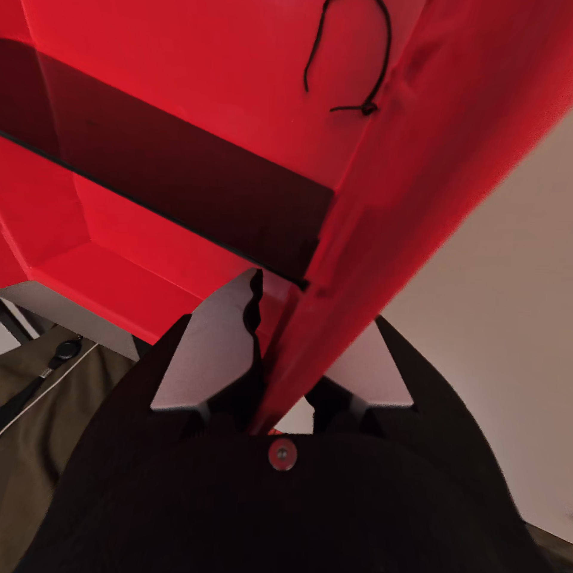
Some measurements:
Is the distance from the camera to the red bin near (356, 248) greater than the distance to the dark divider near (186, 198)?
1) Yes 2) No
2
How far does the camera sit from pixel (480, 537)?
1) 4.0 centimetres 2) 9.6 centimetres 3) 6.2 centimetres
1
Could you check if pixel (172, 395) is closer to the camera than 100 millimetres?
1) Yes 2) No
1
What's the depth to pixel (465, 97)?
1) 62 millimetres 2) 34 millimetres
2
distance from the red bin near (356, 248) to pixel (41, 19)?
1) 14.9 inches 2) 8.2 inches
2
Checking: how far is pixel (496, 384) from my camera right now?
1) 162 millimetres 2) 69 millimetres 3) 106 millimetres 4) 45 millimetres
1
